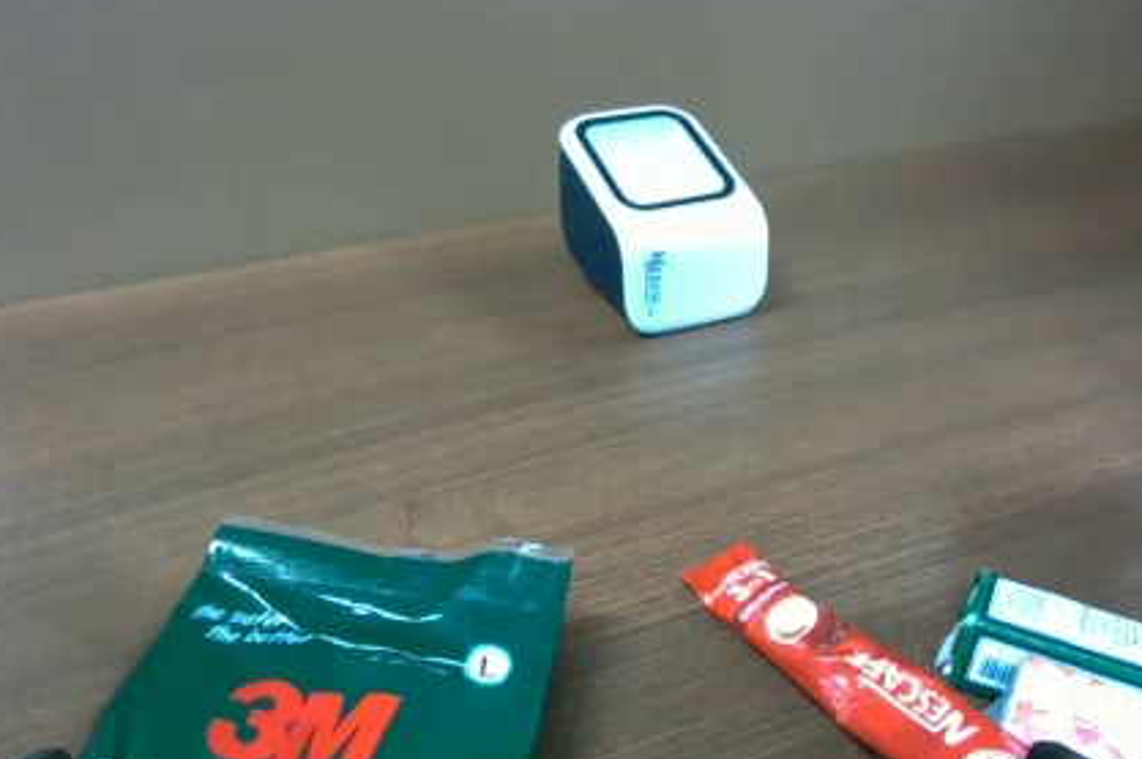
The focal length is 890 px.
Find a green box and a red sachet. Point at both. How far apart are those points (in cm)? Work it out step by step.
Green box: pixel (1023, 621), depth ≈ 27.9 cm
Red sachet: pixel (875, 689), depth ≈ 26.8 cm
Difference across the image ≈ 5.4 cm
Depth difference = 27.9 − 26.8 = 1.1 cm
Straight-line distance = √(difference across the image² + depth difference²) = √(5.4² + 1.1²) = 5.5 cm
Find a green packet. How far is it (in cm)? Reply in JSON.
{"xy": [312, 743], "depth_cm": 26.0}
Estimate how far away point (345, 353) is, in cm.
48.1
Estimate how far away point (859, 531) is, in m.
0.358
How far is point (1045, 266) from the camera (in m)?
0.548
